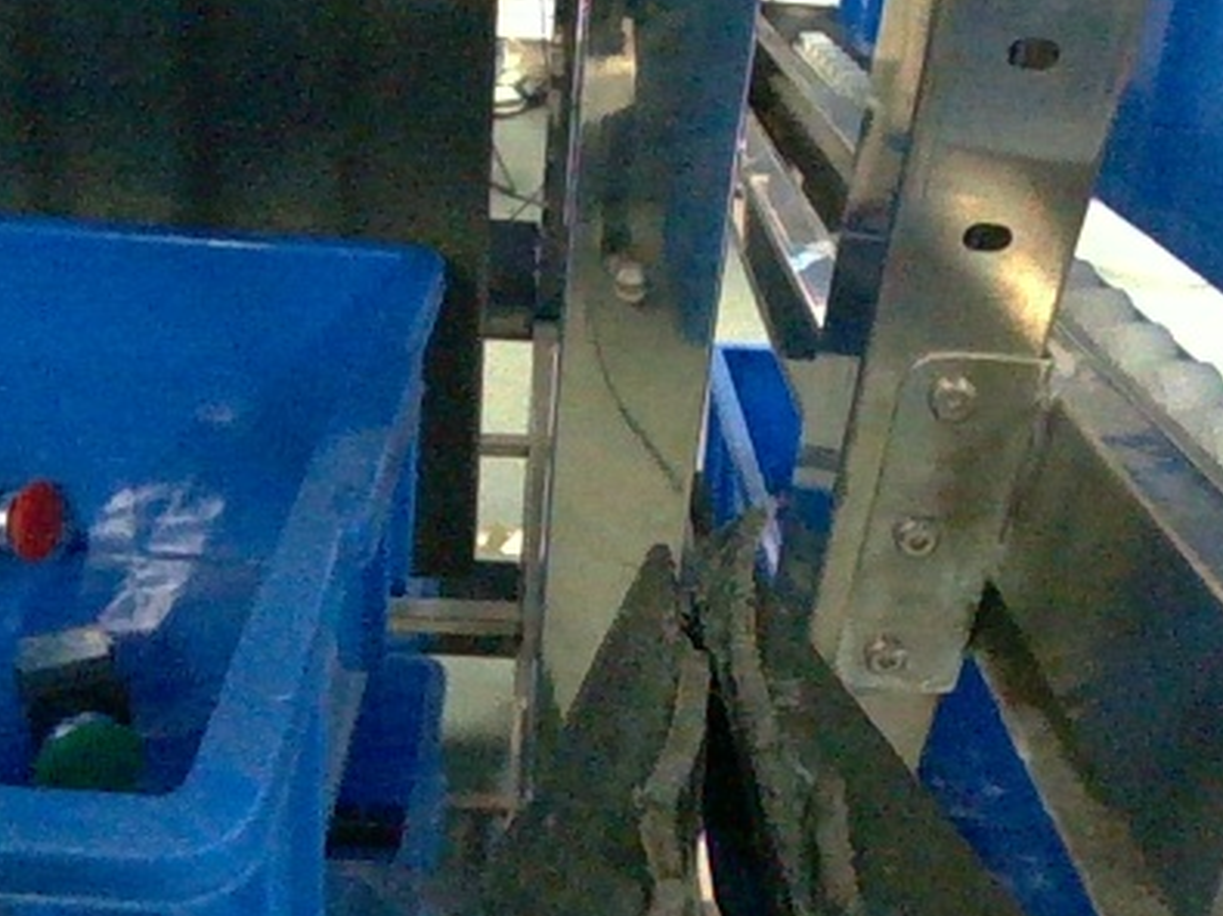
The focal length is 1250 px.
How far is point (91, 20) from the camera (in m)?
0.533
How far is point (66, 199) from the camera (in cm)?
56.1
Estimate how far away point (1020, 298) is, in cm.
33.4
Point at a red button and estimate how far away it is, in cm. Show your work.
Location: (38, 512)
Edge pixels: (37, 481), (37, 558)
Size in pixels = 558 - 481 = 77 px
True size ≈ 3.6 cm
Distance = focal length × true size / size in pixels = 1250 × 3.6 / 77 = 58.4 cm
